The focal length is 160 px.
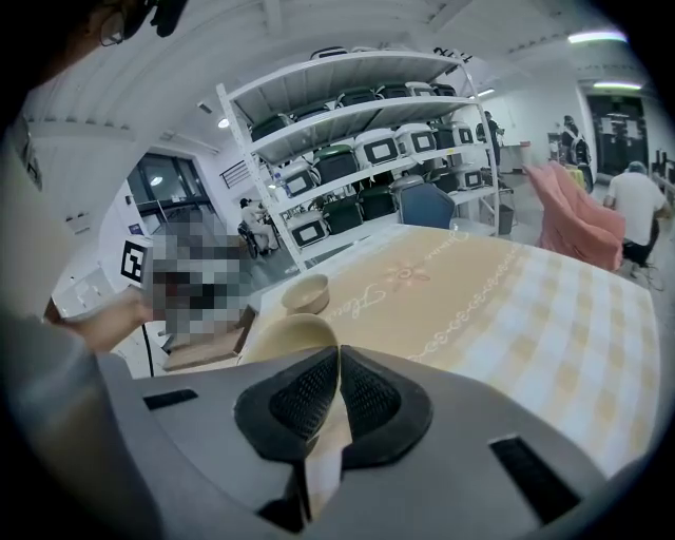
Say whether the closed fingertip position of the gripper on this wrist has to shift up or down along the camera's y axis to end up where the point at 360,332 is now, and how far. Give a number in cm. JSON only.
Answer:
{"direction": "down", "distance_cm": 5.7}

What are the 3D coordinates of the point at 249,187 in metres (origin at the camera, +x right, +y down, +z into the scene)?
(-3.760, -3.382, 5.696)

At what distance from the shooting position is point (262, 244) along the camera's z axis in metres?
3.490

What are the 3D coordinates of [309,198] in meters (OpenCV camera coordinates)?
(-0.191, -0.441, 0.954)

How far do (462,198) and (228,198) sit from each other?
7679 mm

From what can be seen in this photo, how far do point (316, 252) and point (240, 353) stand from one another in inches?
53.22

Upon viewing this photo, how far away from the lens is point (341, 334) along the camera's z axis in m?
0.268

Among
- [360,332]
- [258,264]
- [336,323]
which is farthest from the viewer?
[258,264]

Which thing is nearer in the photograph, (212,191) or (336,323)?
(336,323)

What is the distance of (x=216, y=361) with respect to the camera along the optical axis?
54.15 inches

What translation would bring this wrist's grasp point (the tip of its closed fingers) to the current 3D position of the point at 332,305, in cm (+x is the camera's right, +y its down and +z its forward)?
(-0.8, 3.0, 24.3)

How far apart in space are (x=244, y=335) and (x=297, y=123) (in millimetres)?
2011

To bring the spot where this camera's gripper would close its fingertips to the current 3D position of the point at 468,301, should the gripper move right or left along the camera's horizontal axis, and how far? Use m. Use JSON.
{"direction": "right", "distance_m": 0.219}

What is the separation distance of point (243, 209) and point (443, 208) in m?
3.709

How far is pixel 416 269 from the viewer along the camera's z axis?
34.3cm

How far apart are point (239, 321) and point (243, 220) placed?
8.233ft

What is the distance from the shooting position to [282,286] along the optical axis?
54.2cm

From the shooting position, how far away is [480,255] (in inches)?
11.24

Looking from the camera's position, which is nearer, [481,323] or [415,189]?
[481,323]

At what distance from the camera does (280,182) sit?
97.1cm

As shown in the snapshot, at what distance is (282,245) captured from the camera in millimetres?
3715

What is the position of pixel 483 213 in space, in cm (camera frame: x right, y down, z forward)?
(198.2, -75.4, 168.4)

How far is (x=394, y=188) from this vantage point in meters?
1.228

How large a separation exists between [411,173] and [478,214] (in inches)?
42.10

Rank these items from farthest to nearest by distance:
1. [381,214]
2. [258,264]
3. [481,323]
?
[258,264], [381,214], [481,323]

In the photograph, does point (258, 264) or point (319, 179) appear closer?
point (319, 179)

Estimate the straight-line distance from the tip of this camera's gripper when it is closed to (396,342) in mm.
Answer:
154
